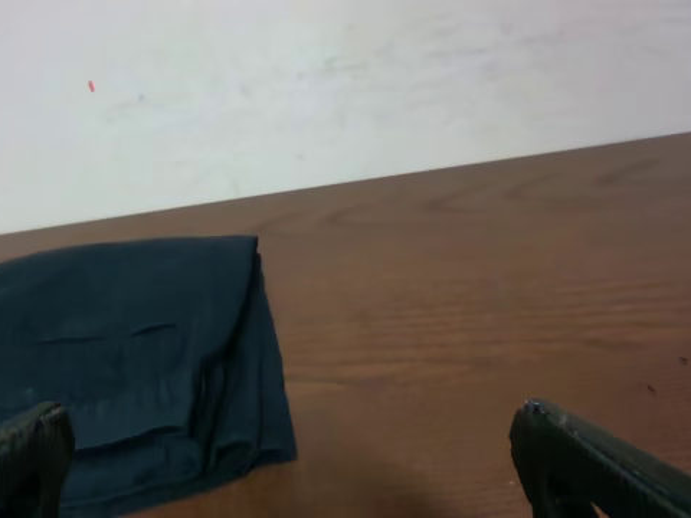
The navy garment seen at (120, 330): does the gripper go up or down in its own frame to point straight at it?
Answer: down
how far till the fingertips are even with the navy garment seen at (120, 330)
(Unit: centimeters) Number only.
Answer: 19.3
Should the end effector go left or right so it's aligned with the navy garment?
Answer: left
